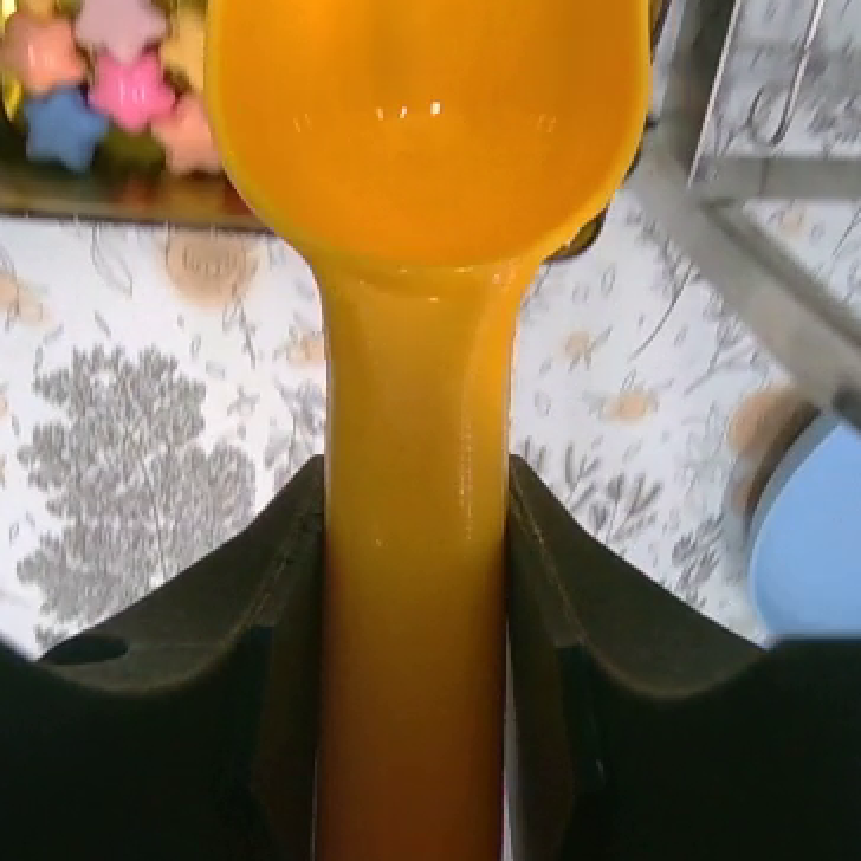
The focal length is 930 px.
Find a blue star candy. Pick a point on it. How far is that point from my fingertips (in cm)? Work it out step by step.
Where the fingertips would meet: at (418, 471), depth ≈ 14.9 cm
Blue star candy: at (65, 128), depth ≈ 25.6 cm
Forward = object depth − fingertip depth = 25.6 − 14.9 = 10.7 cm
Right of the fingertips ≈ -9.8 cm
Down from the fingertips ≈ -8.1 cm
Straight-line distance = √(forward² + right² + down²) = √(10.7² + (-9.8)² + (-8.1)²) = 16.6 cm
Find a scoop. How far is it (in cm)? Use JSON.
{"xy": [429, 67], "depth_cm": 13.5}
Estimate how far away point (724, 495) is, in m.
0.412
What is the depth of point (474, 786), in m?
0.102
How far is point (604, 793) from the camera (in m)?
0.056
